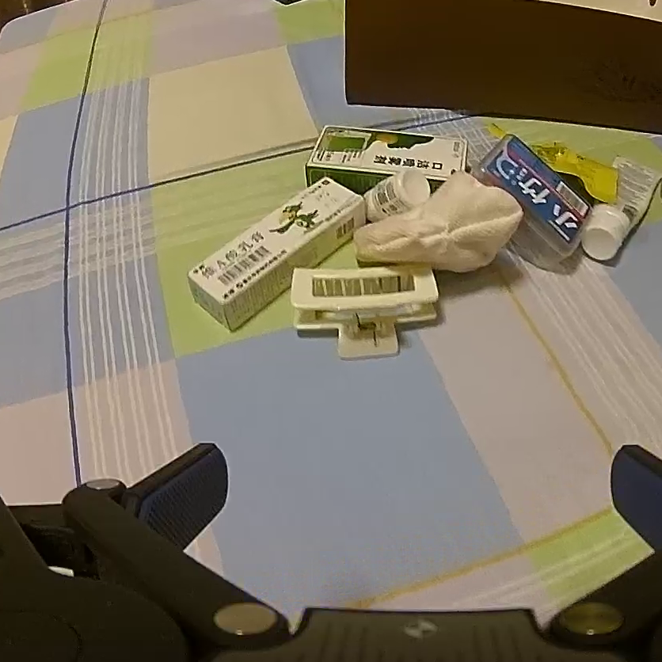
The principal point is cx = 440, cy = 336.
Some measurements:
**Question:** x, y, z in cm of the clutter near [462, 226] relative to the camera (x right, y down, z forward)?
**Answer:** (2.5, -4.7, 34.6)

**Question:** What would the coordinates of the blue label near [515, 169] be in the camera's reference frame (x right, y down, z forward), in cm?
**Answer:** (6.3, -9.1, 38.3)

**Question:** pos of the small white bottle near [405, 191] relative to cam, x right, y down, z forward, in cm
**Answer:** (-1.0, -7.6, 38.3)

